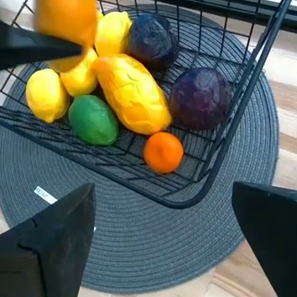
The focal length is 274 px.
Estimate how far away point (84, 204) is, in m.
0.088
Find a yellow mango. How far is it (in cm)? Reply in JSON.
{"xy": [131, 94], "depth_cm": 29.4}
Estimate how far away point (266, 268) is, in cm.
8.5
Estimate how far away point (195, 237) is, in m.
0.295
